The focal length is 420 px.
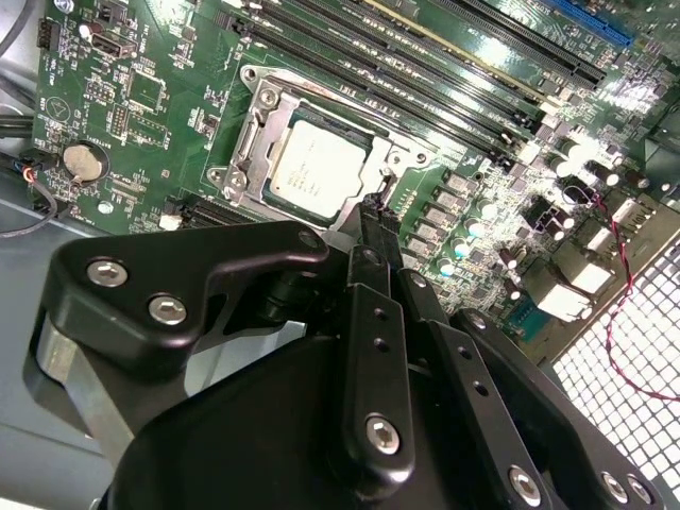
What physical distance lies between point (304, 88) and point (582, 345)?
0.192 m

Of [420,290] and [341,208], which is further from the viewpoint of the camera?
[341,208]

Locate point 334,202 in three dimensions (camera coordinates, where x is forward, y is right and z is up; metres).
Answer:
(0.222, -0.002, 0.027)

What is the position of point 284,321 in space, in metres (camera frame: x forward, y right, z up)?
(0.110, -0.014, -0.018)

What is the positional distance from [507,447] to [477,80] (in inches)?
6.76

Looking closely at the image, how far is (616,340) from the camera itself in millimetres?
201

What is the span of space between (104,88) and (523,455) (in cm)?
23.1

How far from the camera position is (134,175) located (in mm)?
228

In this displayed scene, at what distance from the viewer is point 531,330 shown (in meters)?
0.255

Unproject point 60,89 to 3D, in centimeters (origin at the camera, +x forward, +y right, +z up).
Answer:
(20.7, -13.9, 8.1)

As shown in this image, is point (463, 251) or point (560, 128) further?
point (463, 251)

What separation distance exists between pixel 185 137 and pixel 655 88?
0.230 meters

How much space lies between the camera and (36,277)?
0.205 metres

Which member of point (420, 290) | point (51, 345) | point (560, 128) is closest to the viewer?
point (51, 345)

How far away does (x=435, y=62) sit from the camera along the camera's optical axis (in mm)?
192

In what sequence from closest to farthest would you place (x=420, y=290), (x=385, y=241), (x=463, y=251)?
1. (x=420, y=290)
2. (x=385, y=241)
3. (x=463, y=251)

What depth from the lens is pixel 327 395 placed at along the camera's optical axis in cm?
7.5

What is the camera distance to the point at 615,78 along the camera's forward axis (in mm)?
194

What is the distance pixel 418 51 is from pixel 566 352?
174 millimetres

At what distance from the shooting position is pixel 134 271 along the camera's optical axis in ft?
0.245

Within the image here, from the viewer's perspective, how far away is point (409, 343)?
10.7cm

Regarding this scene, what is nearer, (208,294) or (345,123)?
(208,294)

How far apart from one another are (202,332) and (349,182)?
155 mm
